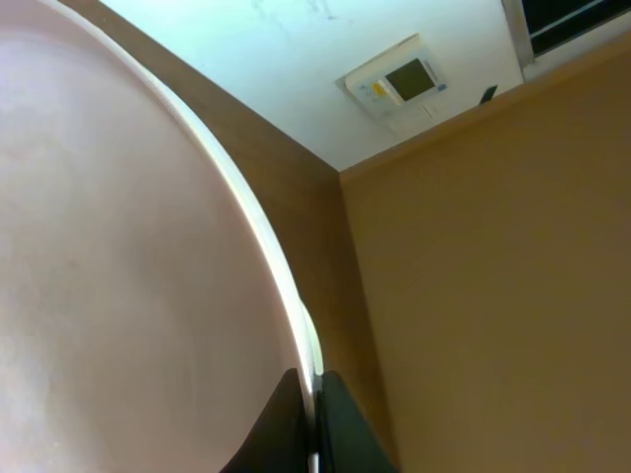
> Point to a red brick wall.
Red brick wall not visible.
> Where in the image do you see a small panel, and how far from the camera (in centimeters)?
[400, 83], 64.1 centimetres
